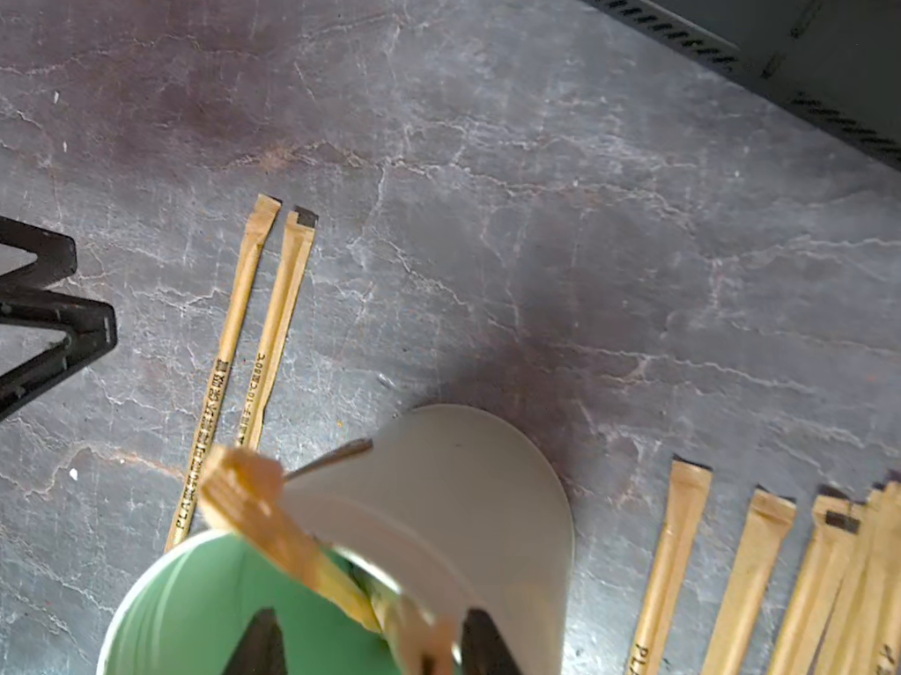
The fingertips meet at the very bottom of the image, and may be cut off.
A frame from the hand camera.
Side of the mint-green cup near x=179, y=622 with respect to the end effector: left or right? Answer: left
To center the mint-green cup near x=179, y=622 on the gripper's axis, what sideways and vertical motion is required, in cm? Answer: 5.6 left; 5.6 down
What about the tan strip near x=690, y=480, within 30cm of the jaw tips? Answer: Yes.
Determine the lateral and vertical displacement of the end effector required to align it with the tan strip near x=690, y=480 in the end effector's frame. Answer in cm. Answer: 12.3 right; 7.3 down
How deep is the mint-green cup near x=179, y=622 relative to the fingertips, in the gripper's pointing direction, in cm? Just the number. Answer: 4.8
